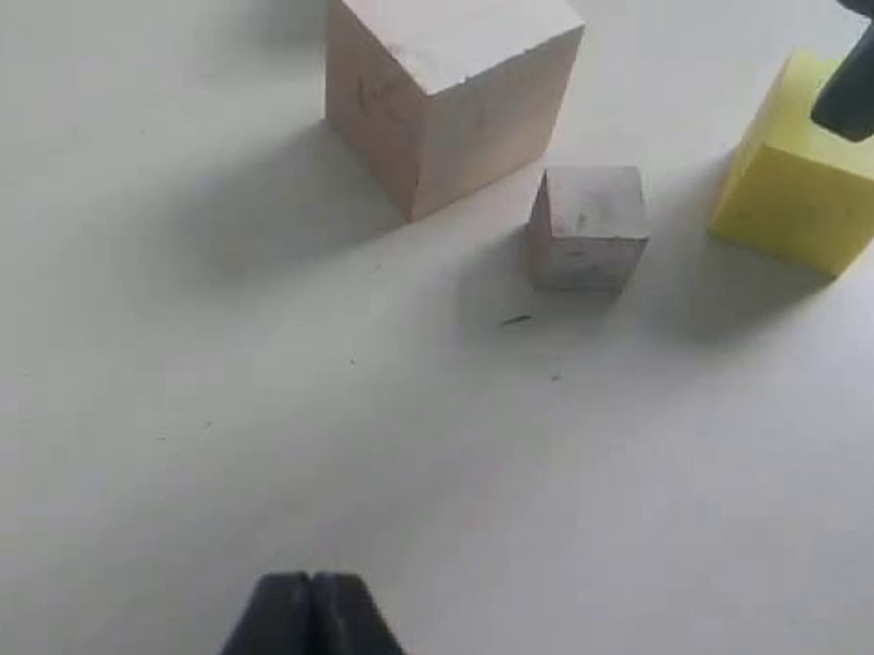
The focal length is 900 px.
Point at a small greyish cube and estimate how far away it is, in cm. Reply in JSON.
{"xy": [589, 225], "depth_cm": 38.2}
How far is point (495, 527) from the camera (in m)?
0.362
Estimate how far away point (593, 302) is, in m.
0.410
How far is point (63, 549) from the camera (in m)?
0.361
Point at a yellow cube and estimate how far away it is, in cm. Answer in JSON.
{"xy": [810, 164], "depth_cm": 37.3}
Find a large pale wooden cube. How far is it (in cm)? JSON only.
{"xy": [451, 94], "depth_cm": 36.8}
